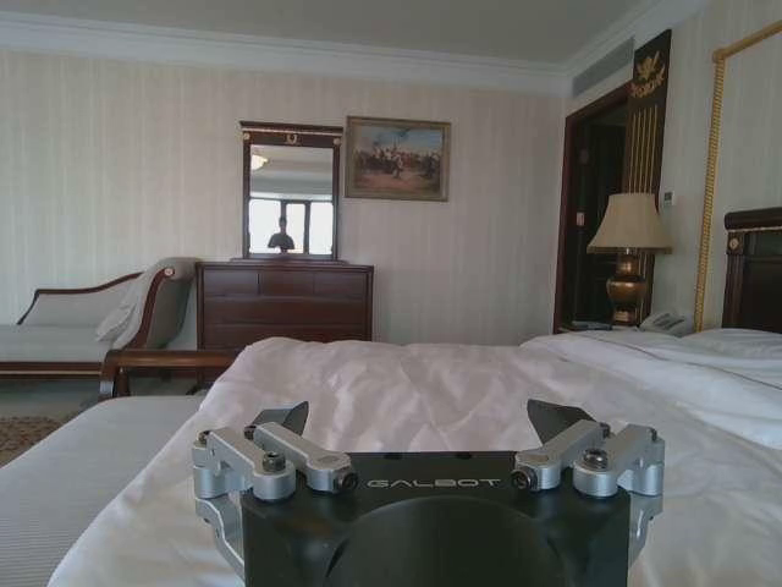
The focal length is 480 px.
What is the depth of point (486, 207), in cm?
385.8
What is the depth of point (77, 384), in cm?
329.6
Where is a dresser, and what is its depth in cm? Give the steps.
Pixel: (251, 300)
Opposite edges: (198, 306), (372, 300)
Size in pixels = √((372 - 198)² + (306 - 300)²) = 174 px
True size ≈ 113.0 cm
Distance from the camera = focal length · true size / size in pixels = 480 · 113.0 / 174 = 311.7 cm
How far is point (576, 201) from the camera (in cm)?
379.4
